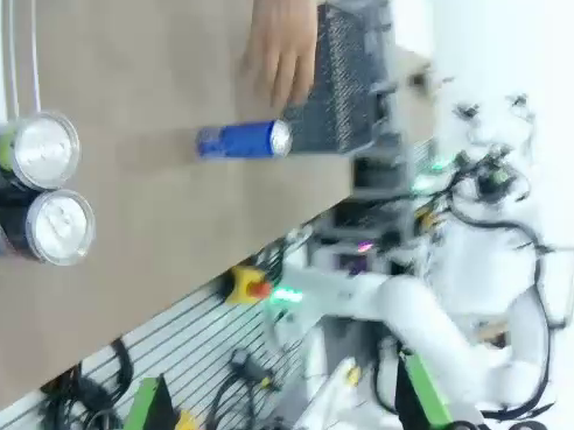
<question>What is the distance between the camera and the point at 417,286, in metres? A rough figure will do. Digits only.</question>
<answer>0.93</answer>
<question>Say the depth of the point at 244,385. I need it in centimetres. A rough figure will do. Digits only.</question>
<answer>98</answer>
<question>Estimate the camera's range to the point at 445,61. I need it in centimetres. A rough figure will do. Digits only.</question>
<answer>372</answer>
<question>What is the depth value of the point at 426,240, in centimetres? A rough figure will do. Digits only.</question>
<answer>272</answer>
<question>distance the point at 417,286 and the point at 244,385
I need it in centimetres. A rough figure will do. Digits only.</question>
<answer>48</answer>
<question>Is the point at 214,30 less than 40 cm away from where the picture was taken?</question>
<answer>No</answer>
